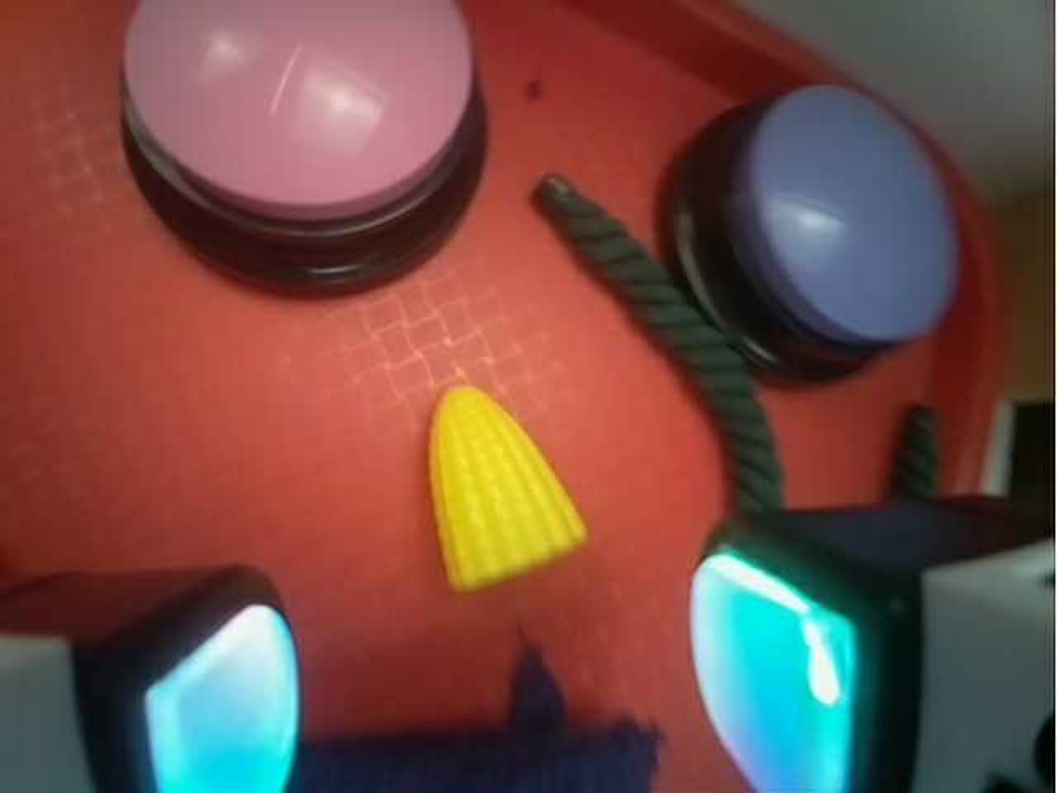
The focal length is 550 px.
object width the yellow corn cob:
1 inch.
